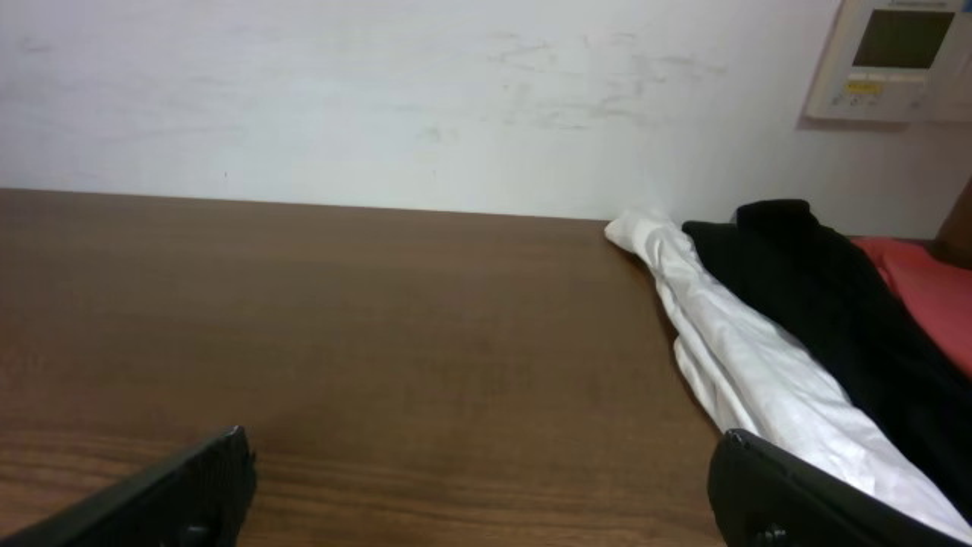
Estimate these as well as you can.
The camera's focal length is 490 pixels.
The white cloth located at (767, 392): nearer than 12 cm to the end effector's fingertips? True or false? false
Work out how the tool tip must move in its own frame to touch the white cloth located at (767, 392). 18.1 cm to the right; 12.8 cm down; 18.1 cm forward
